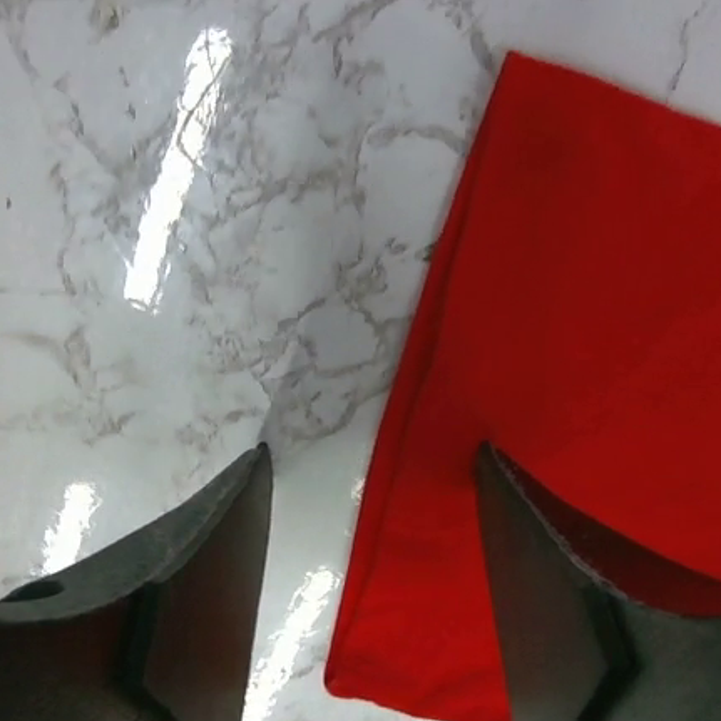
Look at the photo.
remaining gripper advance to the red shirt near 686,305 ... 1.5 cm
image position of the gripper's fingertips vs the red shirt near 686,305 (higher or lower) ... lower
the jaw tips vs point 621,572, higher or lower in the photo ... higher
